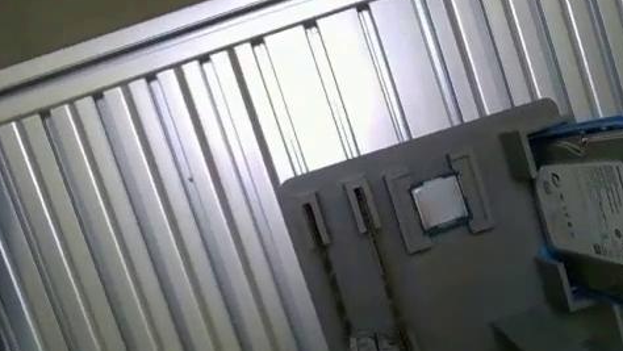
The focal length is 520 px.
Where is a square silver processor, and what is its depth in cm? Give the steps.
Pixel: (439, 201)
Opposite edges: (432, 179), (447, 225)
Size in pixels = sqrt((447 - 432)^2 + (225 - 179)^2) = 48 px
Actual size ≈ 3.4 cm
Distance from the camera = focal length * actual size / size in pixels = 520 * 3.4 / 48 = 36.8 cm
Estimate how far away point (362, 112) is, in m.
0.371
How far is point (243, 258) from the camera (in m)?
0.377
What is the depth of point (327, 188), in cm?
36.4
